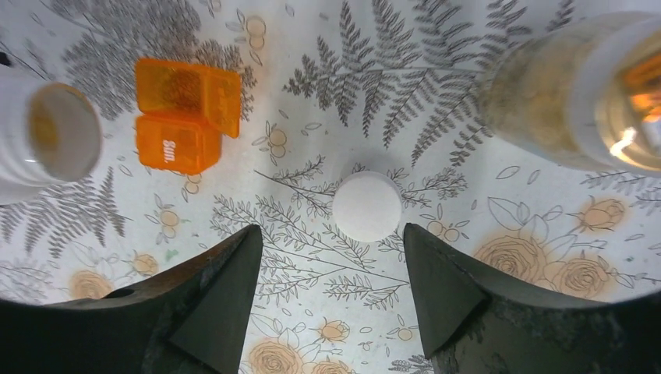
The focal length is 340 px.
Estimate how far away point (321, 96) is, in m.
0.185
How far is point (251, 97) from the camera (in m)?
0.191
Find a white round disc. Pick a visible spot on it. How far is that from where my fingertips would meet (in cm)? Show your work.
Where the fingertips would meet: at (331, 232), depth ≈ 14.9 cm
White round disc: at (366, 204), depth ≈ 18.7 cm
Ahead = object depth - fingertip depth = 18.7 - 14.9 = 3.8 cm
Right of the fingertips ≈ 1.9 cm
Down from the fingertips ≈ -1.1 cm
Total distance = √(ahead² + right² + down²) = √(3.8² + 1.9² + (-1.1)²) = 4.4 cm
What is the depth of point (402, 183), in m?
0.192
